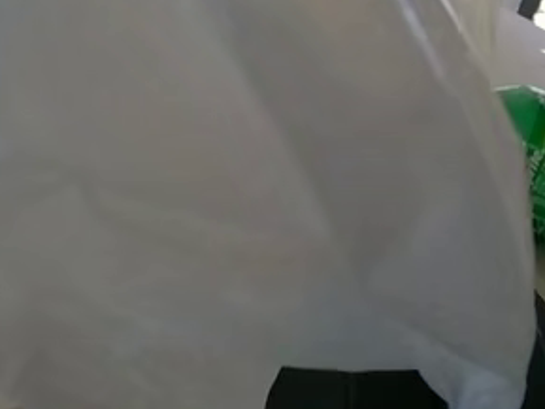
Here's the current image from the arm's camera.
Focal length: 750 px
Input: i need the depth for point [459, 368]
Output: 7.0 cm.
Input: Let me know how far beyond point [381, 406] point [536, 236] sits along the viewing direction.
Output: 23.2 cm.
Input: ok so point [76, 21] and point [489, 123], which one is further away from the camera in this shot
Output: Point [76, 21].
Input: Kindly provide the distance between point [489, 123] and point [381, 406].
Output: 3.5 cm.
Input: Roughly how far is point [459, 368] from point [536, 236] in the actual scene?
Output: 24.5 cm.
